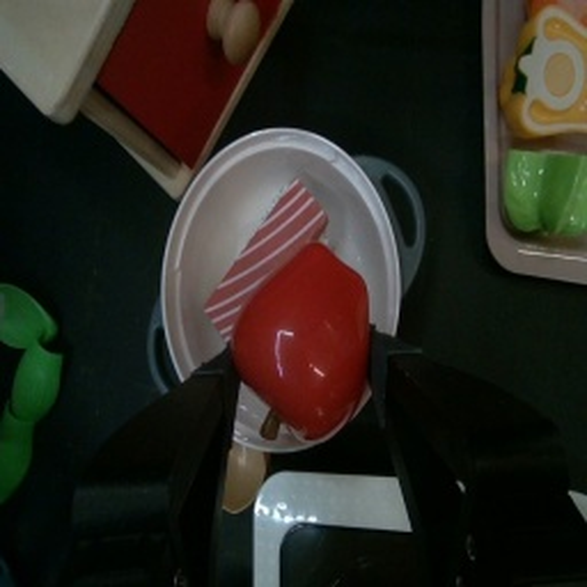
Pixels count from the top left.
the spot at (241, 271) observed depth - 206 millimetres
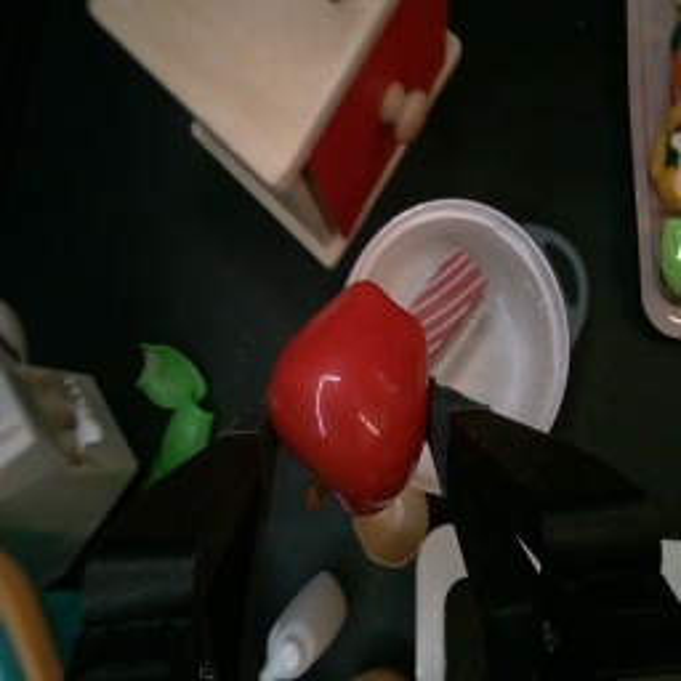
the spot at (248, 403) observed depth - 323 millimetres
